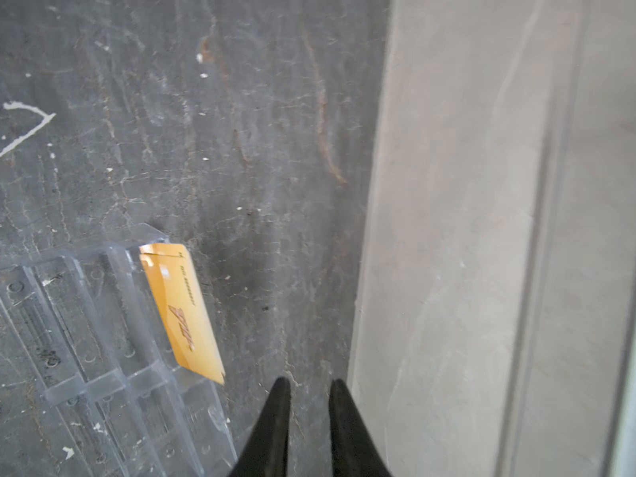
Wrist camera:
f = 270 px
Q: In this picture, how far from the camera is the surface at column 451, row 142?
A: 36.3 cm.
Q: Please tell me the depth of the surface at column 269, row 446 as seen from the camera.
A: Close to 6.4 cm.
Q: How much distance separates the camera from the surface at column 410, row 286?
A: That's 39.5 cm.
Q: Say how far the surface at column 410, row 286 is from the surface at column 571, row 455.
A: ~21.7 cm
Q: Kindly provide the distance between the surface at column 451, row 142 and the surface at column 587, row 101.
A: I'd say 12.9 cm.
